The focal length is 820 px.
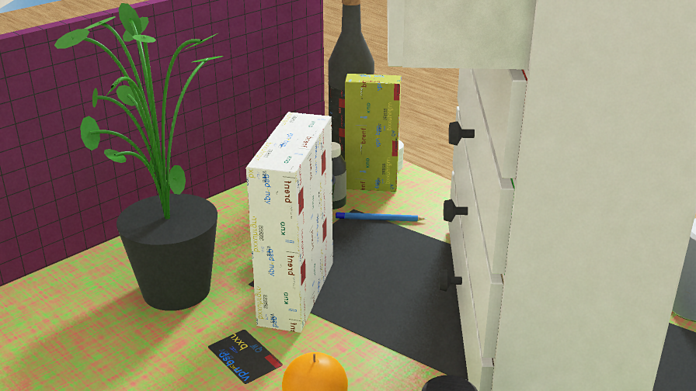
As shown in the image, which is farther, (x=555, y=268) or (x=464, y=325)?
(x=464, y=325)

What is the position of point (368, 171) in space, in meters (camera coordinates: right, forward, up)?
(0.033, 1.331, 0.038)

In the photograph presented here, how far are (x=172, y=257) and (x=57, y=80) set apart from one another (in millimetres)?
343

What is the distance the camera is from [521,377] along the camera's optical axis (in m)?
0.816

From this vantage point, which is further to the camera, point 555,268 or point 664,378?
point 664,378

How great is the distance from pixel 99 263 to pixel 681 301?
2.585ft

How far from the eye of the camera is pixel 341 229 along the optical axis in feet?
4.070

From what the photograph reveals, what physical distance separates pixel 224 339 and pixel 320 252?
0.550 feet

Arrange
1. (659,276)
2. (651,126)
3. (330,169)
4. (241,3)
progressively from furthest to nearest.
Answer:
1. (241,3)
2. (330,169)
3. (659,276)
4. (651,126)

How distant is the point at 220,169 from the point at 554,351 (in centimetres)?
79.3

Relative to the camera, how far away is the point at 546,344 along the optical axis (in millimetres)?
794

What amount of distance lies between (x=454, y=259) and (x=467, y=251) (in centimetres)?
16.1

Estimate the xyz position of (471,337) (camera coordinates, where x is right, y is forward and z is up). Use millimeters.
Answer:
(138, 913, -159)

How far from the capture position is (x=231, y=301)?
3.559 feet

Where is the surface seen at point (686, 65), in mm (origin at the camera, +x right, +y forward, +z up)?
(269, 650, 103)

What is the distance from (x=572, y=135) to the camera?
26.93 inches

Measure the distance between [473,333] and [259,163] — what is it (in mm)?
307

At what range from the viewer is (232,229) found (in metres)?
1.242

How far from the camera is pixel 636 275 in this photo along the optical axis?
75.1 cm

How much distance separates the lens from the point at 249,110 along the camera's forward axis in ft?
4.715

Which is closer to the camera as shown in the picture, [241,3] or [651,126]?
[651,126]

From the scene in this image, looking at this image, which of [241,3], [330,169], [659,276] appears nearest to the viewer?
[659,276]

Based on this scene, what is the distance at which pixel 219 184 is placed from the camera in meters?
1.448
